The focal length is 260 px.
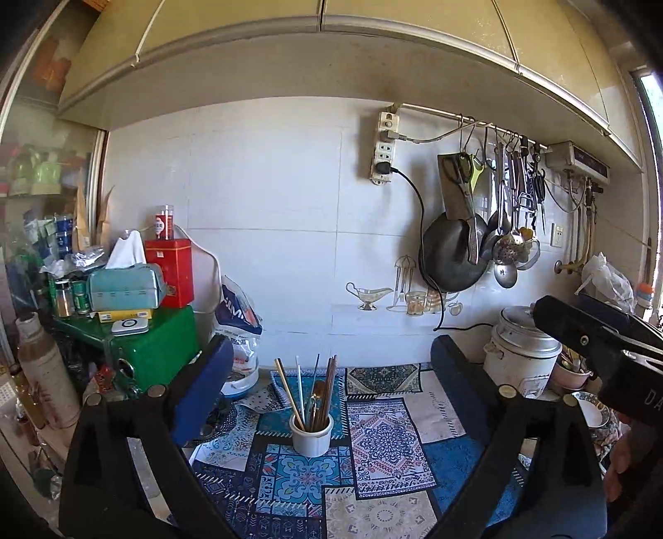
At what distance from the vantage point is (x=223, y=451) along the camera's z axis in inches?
16.68

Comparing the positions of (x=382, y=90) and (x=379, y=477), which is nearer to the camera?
(x=379, y=477)

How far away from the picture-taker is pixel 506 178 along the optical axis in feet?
1.85

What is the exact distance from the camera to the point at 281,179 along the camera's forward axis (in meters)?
0.64

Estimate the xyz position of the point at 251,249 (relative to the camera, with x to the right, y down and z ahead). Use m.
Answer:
(-0.221, -0.047, 0.674)

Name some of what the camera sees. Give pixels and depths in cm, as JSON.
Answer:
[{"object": "white ceramic utensil cup", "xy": [311, 438], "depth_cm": 42.4}, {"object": "patterned patchwork cloth", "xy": [390, 448], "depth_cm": 47.5}, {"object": "tissue box", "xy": [124, 286], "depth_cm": 46.2}, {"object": "green box", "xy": [158, 353], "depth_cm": 46.8}]

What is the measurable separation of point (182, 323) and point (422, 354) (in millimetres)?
715

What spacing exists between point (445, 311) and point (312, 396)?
466mm

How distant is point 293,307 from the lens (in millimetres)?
706

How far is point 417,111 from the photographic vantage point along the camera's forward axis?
59.5cm

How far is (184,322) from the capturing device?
1.954 feet

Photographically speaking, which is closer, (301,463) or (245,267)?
(301,463)

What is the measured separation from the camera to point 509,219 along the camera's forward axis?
57.8 centimetres

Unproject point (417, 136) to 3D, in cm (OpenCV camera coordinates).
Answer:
(23.7, -36.0, 61.1)

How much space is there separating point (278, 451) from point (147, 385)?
1.088ft

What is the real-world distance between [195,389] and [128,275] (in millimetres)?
588

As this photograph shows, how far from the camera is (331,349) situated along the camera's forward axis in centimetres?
73.2

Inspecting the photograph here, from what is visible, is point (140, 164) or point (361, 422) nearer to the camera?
point (361, 422)
